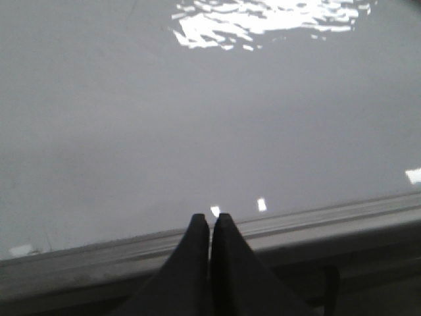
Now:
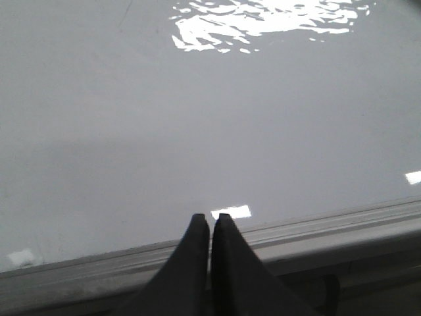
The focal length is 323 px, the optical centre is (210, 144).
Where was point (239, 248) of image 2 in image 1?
on the gripper
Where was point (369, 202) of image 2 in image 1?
[369, 193]
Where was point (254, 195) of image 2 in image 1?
[255, 186]
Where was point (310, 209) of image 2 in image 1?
[311, 200]
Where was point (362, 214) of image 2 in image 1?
[362, 205]
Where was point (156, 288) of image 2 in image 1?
on the gripper
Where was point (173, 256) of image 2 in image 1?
on the gripper
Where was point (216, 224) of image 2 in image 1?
on the gripper
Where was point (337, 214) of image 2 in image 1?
[338, 205]
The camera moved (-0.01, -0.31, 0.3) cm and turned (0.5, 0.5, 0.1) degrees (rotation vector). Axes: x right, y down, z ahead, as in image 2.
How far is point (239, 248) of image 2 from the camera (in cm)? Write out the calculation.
In image 1: it moves with the camera, so can't triangulate
Depth ≈ 8.8 cm
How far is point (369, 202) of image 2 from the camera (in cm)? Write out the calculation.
In image 1: (369, 193)
Lens distortion: small
With the camera's turn undone = (369, 193) rotated by (-0.5, -0.5, -0.1) degrees = (366, 195)
Parallax in y = 195 - 202 = -7 px, too small to triangulate
Depth ≈ 18.1 cm
